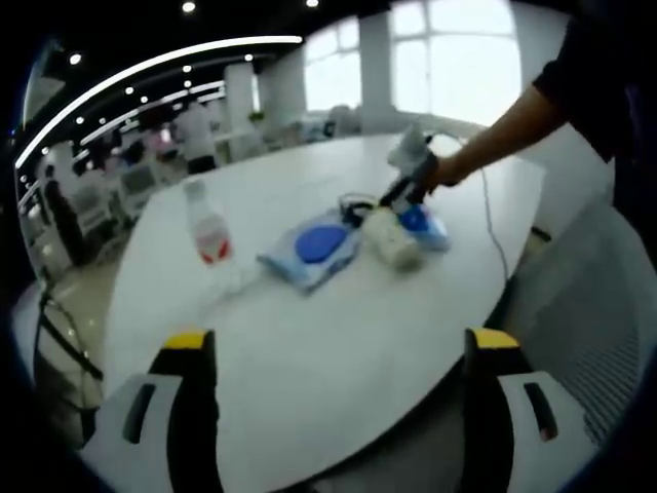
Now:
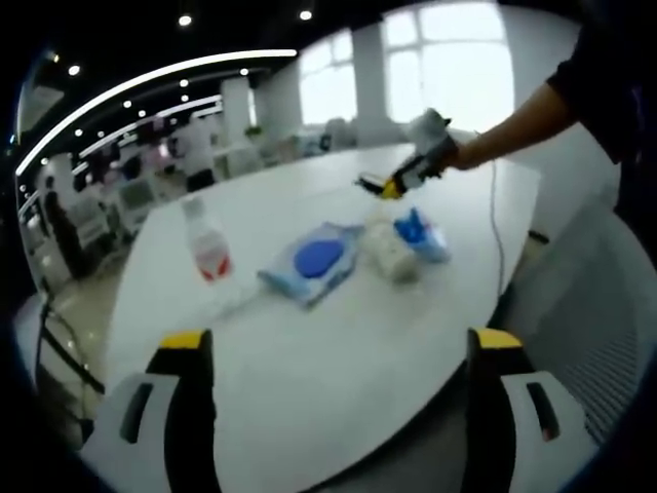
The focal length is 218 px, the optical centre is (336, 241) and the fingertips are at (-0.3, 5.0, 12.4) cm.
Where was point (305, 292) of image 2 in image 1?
[305, 278]
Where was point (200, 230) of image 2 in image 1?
[201, 213]
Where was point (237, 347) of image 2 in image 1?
[237, 333]
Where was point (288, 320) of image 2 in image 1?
[289, 306]
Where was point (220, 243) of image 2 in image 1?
[221, 227]
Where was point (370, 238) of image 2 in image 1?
[370, 226]
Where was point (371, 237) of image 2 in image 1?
[371, 225]
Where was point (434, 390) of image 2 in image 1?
[434, 381]
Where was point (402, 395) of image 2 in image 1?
[402, 386]
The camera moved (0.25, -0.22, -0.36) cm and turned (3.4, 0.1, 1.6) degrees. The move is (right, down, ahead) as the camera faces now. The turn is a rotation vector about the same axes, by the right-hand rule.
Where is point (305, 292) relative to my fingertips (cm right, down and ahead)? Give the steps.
Same point in image 1: (305, 278)
Lens distortion: small
Without the rotation = (305, 278) rotated by (-3.4, -0.1, -1.6) degrees = (305, 292)
Shift in x = 305 − 305 = 0 px, too small to triangulate
Depth ≈ 31.2 cm
Right of the camera ≈ -4.5 cm
Down from the camera ≈ 7.5 cm
From the fingertips = (right, down, depth) − fingertips = (-4.5, 7.5, 31.2) − (-0.3, 5.0, 12.4) = (-4.2, 2.5, 18.8) cm
Between the fingers? no
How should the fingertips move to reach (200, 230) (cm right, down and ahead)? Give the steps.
Same point in image 1: (201, 213)
Lens distortion: too large to triangulate
Depth ≈ 23.6 cm
Right of the camera ≈ -17.1 cm
Down from the camera ≈ -1.4 cm
From the fingertips = (right, down, depth) − fingertips = (-17.1, -1.4, 23.6) − (-0.3, 5.0, 12.4) = (-16.8, -6.4, 11.2) cm
Between the fingers? no
